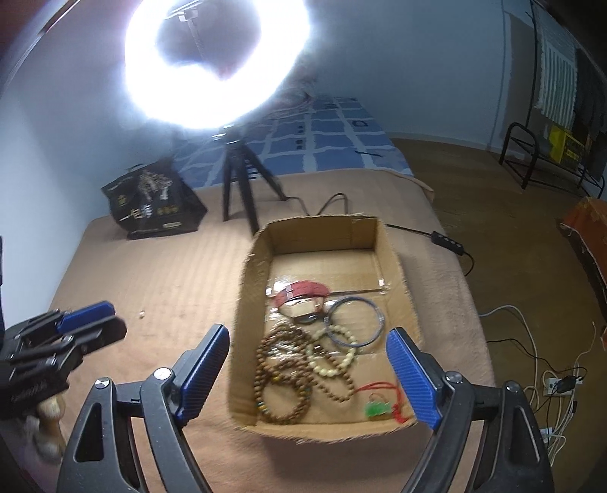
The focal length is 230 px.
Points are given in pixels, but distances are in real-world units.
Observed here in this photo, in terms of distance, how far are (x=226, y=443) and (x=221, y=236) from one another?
0.345 m

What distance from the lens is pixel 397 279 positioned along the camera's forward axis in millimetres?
254

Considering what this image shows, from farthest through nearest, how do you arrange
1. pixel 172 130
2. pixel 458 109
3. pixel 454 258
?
pixel 458 109 > pixel 172 130 > pixel 454 258

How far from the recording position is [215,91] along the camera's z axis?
0.233m

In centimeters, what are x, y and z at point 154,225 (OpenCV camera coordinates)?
(-33.2, -8.4, 43.0)

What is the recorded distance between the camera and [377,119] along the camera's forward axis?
133.6 centimetres

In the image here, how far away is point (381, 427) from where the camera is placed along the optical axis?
0.169 m

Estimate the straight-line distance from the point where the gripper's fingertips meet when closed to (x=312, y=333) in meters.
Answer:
0.149

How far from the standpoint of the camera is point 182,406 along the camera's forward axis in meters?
0.060

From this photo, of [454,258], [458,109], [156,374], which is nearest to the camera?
[156,374]

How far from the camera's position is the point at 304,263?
342 millimetres

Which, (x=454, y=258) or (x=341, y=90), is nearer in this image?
(x=454, y=258)

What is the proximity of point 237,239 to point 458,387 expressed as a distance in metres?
0.397

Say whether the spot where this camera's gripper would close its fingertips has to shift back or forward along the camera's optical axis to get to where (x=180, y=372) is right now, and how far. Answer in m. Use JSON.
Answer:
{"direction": "back", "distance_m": 0.056}

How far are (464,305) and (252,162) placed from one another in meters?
0.401

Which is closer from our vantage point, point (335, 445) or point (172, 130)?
point (335, 445)

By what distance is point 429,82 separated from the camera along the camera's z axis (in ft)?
3.437

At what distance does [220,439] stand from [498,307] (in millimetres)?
833

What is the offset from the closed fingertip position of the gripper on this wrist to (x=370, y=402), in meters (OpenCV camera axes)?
(0.067, 0.108, 0.076)

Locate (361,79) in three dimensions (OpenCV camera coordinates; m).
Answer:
(0.360, -1.183, 1.127)

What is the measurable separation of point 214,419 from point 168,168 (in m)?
0.412

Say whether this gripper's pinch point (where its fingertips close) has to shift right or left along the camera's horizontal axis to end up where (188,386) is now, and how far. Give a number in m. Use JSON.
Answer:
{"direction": "left", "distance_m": 0.043}

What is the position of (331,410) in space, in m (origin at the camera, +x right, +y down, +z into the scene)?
(0.027, 0.155, 0.209)

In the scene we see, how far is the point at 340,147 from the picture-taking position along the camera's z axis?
0.637m

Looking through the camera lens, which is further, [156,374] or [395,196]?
[395,196]

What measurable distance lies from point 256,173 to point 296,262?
35.8 cm

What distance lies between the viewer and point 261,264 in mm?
315
